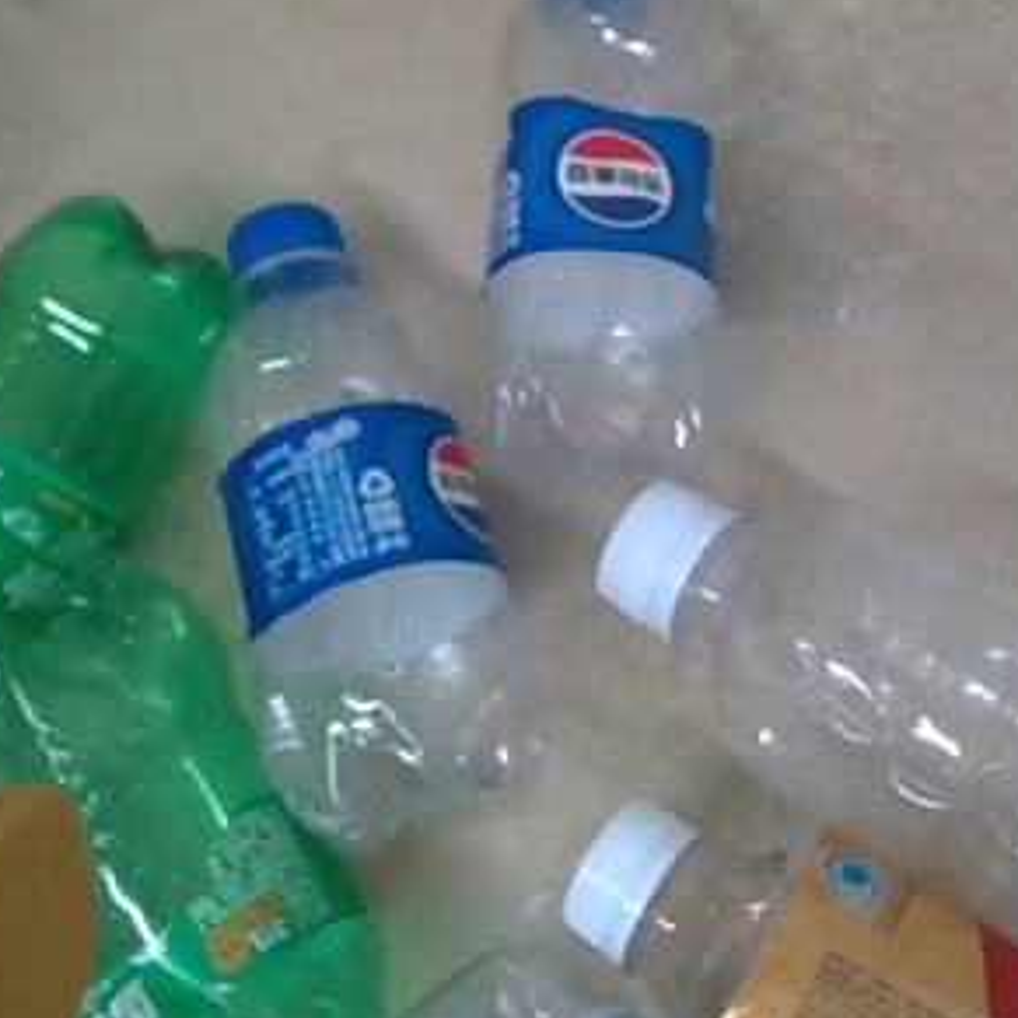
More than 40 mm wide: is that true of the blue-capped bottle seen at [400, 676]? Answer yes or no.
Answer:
yes
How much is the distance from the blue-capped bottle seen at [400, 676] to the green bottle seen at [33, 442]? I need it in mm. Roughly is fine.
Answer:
Approximately 111 mm.
